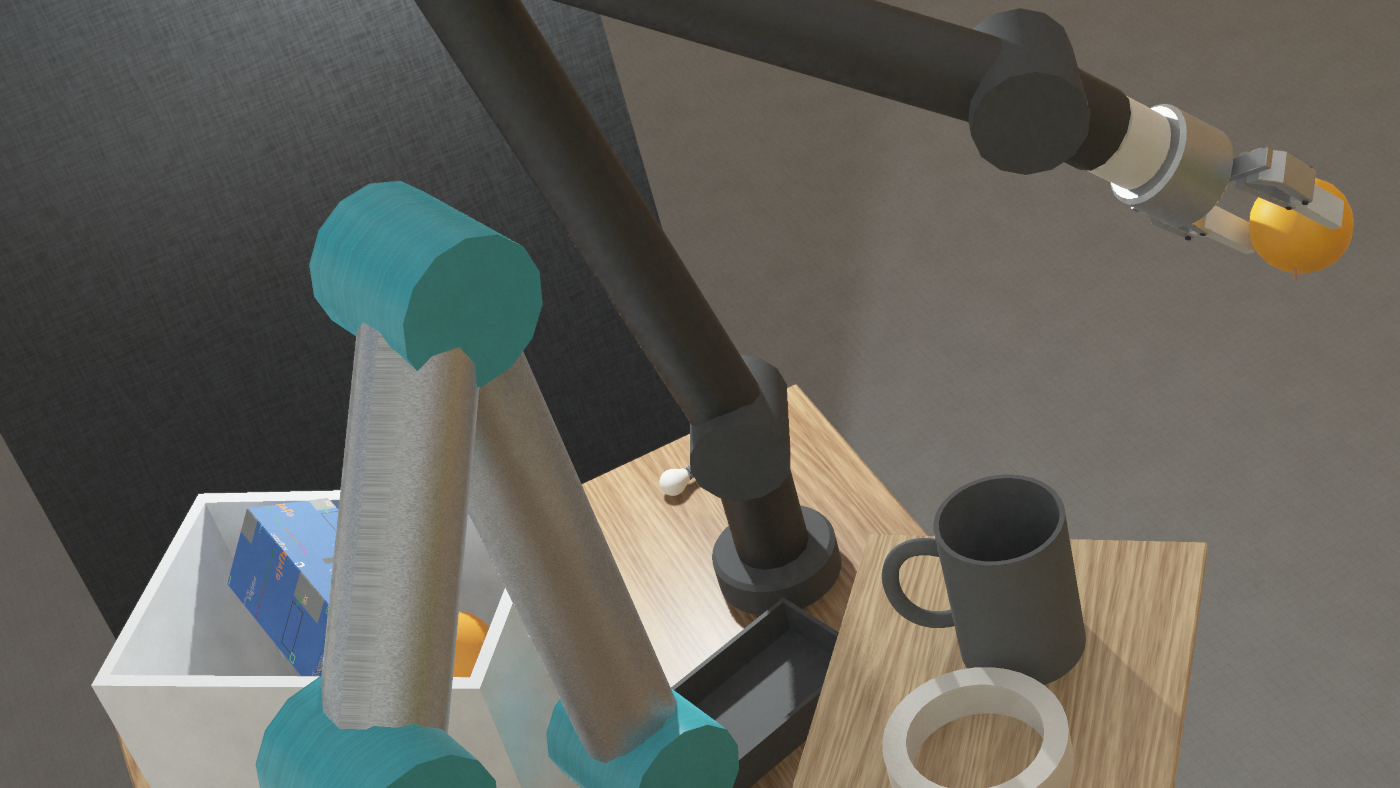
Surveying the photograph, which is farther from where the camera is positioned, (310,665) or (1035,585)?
(310,665)

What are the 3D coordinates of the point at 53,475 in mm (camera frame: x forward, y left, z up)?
(2136, 636, -80)

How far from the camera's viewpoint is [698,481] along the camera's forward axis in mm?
1672

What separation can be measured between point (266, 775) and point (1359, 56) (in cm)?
290.5

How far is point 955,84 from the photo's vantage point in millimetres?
1427

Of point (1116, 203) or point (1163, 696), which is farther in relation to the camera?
point (1116, 203)

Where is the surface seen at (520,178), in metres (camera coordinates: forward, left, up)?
(2.178, 0.180, 0.216)

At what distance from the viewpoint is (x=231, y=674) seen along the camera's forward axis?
67.14 inches

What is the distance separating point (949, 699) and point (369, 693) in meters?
0.329

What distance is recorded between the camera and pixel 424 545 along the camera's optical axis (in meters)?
1.137

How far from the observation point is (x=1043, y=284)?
10.913 feet

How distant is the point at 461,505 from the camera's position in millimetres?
1158

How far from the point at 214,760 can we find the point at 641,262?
0.474 meters

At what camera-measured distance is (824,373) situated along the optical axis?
328.0 cm

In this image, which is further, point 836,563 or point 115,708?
point 836,563

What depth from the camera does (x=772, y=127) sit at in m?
3.856

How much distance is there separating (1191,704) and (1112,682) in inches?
57.29
